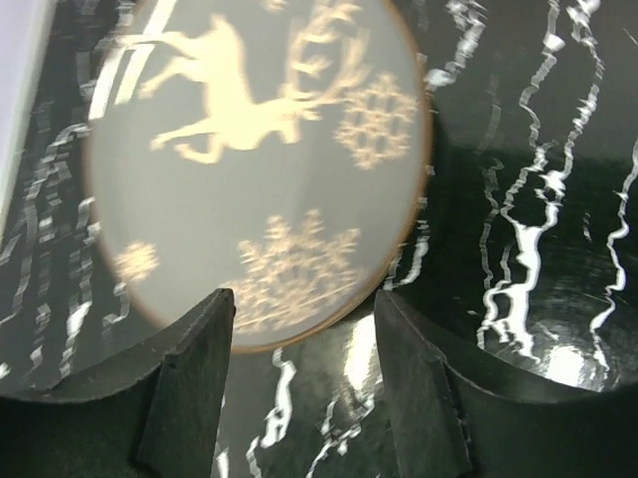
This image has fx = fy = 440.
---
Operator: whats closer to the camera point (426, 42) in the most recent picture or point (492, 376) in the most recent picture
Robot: point (492, 376) in the most recent picture
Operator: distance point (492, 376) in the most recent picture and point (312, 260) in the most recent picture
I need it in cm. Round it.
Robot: 15 cm
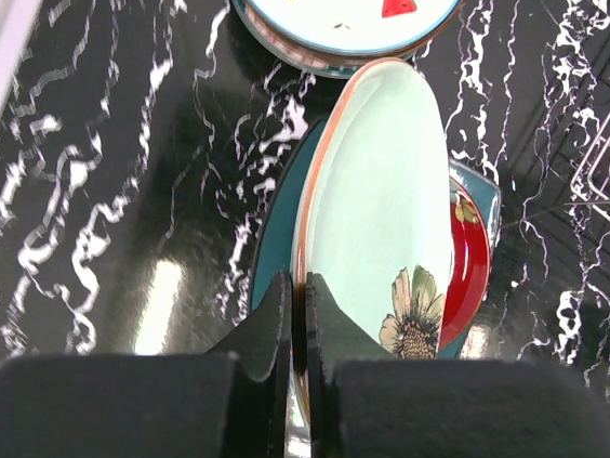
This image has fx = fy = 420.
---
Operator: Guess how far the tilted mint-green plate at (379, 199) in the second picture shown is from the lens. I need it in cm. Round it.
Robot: 20 cm
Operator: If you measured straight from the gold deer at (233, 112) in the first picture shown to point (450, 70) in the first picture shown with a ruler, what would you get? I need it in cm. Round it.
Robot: 12 cm
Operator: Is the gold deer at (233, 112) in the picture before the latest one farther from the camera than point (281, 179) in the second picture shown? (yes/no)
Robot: no
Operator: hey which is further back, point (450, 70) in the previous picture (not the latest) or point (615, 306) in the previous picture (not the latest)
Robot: point (450, 70) in the previous picture (not the latest)
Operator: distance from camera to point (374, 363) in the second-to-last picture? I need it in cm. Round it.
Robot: 24 cm
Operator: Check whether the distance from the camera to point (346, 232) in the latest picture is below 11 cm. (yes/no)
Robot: no
